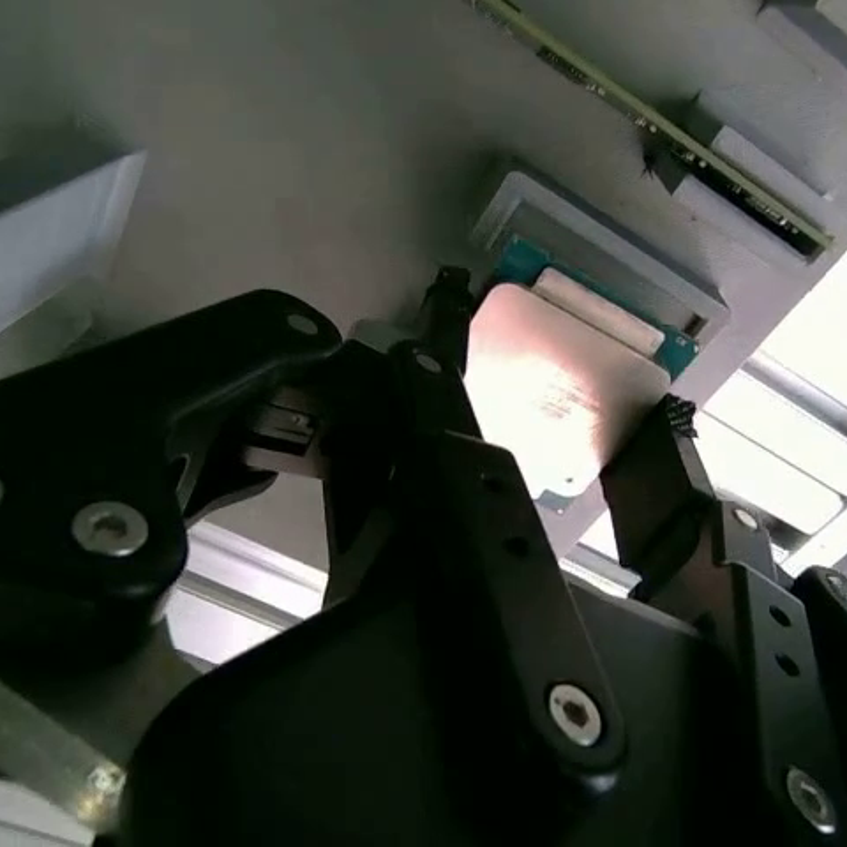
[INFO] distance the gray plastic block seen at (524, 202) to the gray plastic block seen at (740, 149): 4.1 cm
